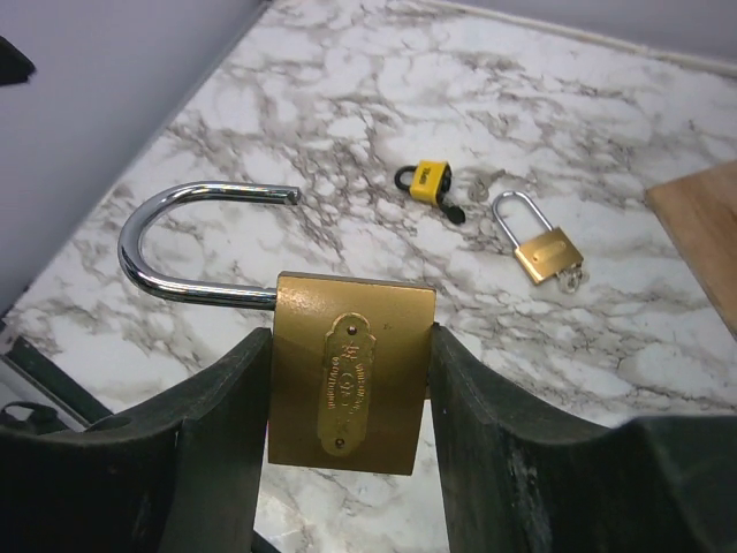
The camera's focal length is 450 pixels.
[INFO] measured depth of the point at (202, 510) (inches): 3.3
[INFO] the point at (335, 384) depth from viewpoint (inches): 5.7
[INFO] the point at (343, 353) camera depth (inches): 5.6
[INFO] less depth (the point at (393, 478) vs the point at (260, 66)): point at (393, 478)
[INFO] the point at (647, 112) depth estimate (inches): 21.1
[INFO] depth to the point at (153, 38) (inches): 25.9
